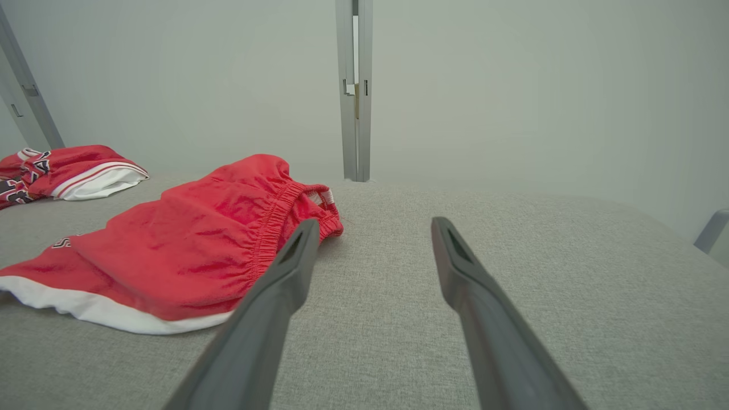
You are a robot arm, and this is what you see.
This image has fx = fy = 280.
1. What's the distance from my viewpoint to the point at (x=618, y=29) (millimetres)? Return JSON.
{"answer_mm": 550}
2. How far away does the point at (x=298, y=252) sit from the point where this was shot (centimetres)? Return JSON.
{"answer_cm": 9.2}
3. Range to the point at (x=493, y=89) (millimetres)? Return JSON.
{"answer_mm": 642}
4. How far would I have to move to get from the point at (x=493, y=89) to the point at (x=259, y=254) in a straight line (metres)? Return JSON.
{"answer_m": 0.639}
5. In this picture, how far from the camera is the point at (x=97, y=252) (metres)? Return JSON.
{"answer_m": 0.241}
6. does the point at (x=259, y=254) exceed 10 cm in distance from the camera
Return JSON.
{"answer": true}
